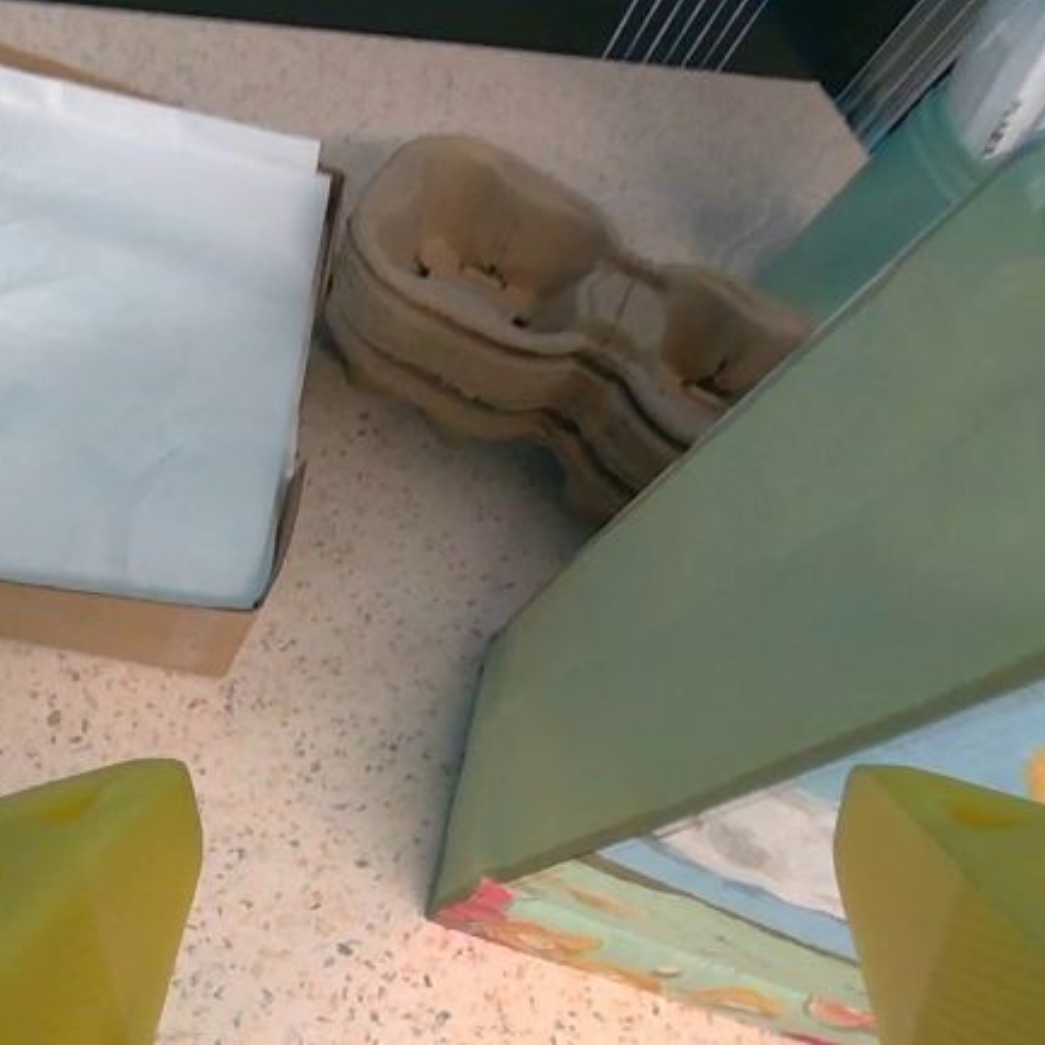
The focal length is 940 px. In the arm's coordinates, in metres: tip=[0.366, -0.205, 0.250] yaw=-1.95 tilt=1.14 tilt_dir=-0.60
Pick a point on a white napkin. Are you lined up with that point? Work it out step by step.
White napkin: pixel (25, 321)
Where the gripper would land if lowered straight down: (168, 1010)
Error right in the picture ≈ -0.095 m
Error up in the picture ≈ 0.196 m
Picture right, in the arm's axes = (cos(yaw), sin(yaw)) = (cos(-1.95), sin(-1.95)) = (-0.370, -0.929)
Picture up, in the arm's axes = (-sin(yaw), cos(yaw)) = (0.929, -0.370)
Move = error right × picture right + error up × picture up = -0.095 × (-0.370, -0.929) + 0.196 × (0.929, -0.370) = (0.217, 0.016) m
Target = tip + move = (0.366, -0.205) + (0.217, 0.016) = (0.583, -0.189) m
Distance to move = √(0.217² + 0.016²) = 0.218 m
Lined up (within 0.02 m)? 0.218 ≥ 0.02, so no
